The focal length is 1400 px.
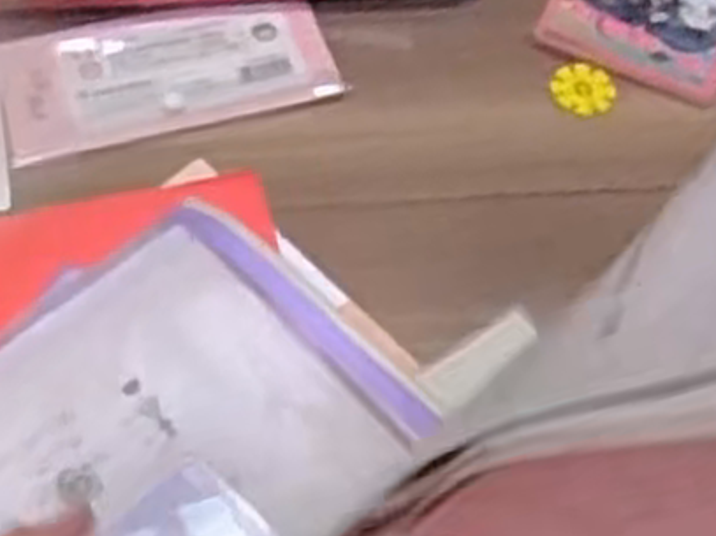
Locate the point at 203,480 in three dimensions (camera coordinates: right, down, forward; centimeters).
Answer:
(-5.6, 7.7, 50.9)

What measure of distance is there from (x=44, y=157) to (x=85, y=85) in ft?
0.161

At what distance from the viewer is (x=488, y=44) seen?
0.721 meters

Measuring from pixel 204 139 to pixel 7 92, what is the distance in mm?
102

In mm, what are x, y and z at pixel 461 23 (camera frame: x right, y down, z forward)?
(53, -127, 729)

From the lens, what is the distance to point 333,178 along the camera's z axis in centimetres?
67.2

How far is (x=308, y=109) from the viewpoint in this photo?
697mm

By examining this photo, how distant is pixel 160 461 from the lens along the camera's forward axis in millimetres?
515

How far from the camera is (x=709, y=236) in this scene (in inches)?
9.21

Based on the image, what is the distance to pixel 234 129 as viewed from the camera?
2.240ft

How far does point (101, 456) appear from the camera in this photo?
0.518m

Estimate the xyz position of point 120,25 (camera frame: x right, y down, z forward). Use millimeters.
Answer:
(-123, -126, 714)

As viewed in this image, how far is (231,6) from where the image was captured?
72.4 centimetres

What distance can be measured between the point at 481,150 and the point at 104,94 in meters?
0.187

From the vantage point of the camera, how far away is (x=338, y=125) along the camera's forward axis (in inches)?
27.19
